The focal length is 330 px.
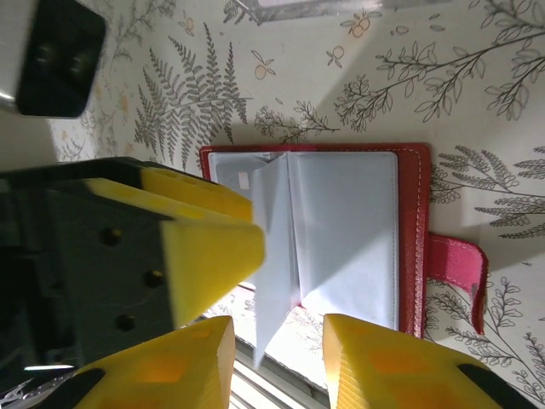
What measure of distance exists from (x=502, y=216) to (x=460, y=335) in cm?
6.0

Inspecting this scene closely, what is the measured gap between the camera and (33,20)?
0.103 metres

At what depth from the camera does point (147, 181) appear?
14.8 cm

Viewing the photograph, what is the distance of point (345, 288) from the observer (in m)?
0.185

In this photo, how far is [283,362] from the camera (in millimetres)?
245

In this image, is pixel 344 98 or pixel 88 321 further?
pixel 344 98

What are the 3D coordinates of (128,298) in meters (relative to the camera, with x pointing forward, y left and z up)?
(0.102, 0.045, -0.029)

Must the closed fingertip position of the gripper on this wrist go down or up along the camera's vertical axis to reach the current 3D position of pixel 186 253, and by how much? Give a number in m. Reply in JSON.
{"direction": "up", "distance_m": 0.020}

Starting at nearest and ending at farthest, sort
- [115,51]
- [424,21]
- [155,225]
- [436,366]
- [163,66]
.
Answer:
1. [436,366]
2. [155,225]
3. [424,21]
4. [163,66]
5. [115,51]

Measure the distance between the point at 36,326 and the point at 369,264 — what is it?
0.469 feet

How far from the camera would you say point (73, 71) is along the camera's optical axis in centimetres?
12.7

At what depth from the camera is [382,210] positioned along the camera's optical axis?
0.519ft

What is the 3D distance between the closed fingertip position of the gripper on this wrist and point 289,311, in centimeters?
12.6

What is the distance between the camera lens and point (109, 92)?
32.8 cm

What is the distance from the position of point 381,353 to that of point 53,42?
0.139 m

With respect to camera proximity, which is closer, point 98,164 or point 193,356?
point 193,356

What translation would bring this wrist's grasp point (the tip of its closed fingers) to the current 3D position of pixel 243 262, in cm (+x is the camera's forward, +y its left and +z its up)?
(2.6, 1.2, 1.5)

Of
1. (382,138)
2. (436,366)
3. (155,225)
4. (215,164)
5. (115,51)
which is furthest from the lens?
(115,51)

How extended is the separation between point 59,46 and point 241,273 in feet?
0.339

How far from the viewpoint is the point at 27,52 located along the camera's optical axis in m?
0.105

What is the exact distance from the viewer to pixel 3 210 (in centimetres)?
10.3

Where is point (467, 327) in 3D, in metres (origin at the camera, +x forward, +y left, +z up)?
(0.149, -0.087, -0.056)

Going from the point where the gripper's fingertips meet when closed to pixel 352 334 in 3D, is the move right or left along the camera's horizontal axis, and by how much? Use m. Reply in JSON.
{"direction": "right", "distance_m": 0.017}

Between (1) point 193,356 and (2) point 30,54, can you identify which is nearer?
(1) point 193,356

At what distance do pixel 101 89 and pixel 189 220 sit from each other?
0.303 meters

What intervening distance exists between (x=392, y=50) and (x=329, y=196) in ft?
0.237

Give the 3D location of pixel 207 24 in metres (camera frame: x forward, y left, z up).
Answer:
(0.213, 0.044, 0.116)
